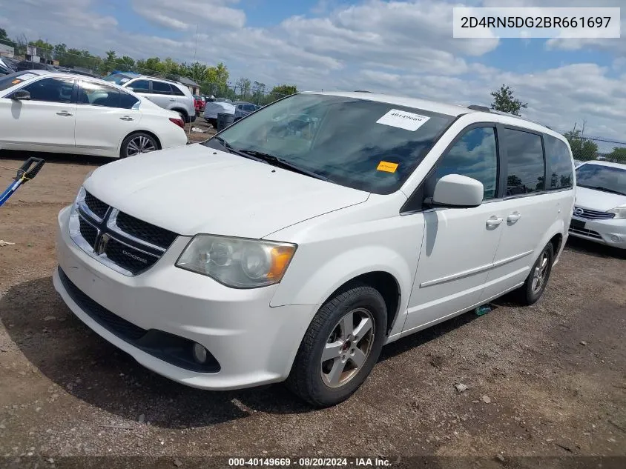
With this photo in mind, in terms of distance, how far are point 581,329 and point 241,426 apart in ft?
13.3

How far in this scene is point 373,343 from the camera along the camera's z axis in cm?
331

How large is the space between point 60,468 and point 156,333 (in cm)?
70

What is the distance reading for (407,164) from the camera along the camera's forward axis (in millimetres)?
3423

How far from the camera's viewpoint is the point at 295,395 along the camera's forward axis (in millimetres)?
3076

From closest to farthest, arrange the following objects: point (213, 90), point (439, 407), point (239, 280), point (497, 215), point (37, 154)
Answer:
1. point (239, 280)
2. point (439, 407)
3. point (497, 215)
4. point (37, 154)
5. point (213, 90)

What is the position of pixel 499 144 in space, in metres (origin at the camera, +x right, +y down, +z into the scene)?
(1.47, -0.71, 4.28)

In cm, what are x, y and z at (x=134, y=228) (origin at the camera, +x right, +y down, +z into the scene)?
(-92, -3, 280)

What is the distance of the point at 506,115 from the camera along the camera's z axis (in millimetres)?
4702

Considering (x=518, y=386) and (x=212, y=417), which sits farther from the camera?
(x=518, y=386)

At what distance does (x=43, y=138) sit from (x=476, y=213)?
7.76m

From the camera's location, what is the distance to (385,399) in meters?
3.42

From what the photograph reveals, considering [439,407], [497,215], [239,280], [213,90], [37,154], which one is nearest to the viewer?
[239,280]

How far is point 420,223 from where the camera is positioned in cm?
334

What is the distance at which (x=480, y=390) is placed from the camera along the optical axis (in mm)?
3818

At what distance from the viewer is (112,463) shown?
246 centimetres

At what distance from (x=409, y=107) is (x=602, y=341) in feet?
10.3

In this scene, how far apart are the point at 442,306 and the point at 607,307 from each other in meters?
3.65

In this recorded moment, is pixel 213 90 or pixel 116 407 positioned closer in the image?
pixel 116 407

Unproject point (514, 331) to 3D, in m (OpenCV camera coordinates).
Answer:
(1.88, 0.91, 5.07)

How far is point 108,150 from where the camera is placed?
31.5 feet

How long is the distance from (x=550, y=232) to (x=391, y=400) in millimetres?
2853
